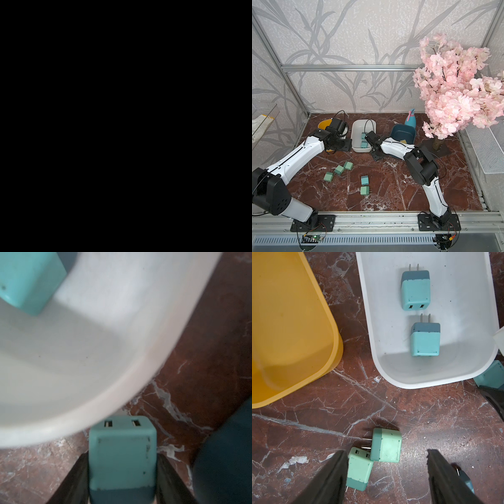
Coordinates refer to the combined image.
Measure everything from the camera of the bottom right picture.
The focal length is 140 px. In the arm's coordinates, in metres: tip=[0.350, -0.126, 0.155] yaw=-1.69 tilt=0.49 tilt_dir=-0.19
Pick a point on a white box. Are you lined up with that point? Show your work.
White box: at (425, 385)
Where the gripper would land: (383, 410)
Gap right in the picture ~ 0.051 m
Gap up in the picture ~ 0.042 m
Picture right, in the arm's axes = (cos(yaw), sin(yaw)) = (cos(-1.69), sin(-1.69)) = (-0.119, -0.993)
Picture up, in the arm's axes = (-sin(yaw), cos(yaw)) = (0.993, -0.119)
Move = gap right * picture right + gap up * picture up = 0.051 * (-0.119, -0.993) + 0.042 * (0.993, -0.119) = (0.036, -0.056) m
New position = tip + move = (0.350, -0.126) + (0.036, -0.056) = (0.386, -0.182) m
Distance to move = sqrt(0.036**2 + (-0.056)**2) = 0.067 m
Lined up (within 0.02 m)? 0.067 >= 0.02, so no
